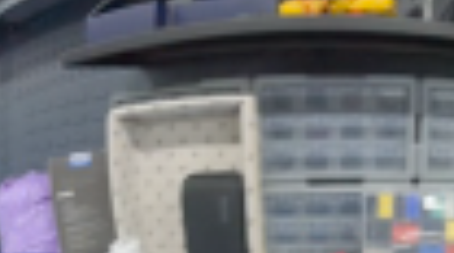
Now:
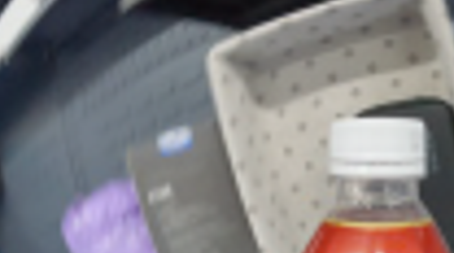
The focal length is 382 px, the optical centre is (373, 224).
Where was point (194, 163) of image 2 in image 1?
[90, 177]
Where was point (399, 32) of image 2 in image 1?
[230, 118]
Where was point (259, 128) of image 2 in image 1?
[132, 164]
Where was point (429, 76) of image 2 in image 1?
[243, 154]
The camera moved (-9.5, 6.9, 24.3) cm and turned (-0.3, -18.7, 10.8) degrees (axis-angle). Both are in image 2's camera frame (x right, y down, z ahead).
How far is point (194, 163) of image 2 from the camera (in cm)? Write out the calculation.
Same point in image 1: (90, 177)
Lens distortion: too large to triangulate
Depth by eye ~ 44.2 cm
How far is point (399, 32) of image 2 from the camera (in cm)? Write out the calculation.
Same point in image 1: (230, 118)
Lens distortion: too large to triangulate
Depth by eye ~ 39.7 cm
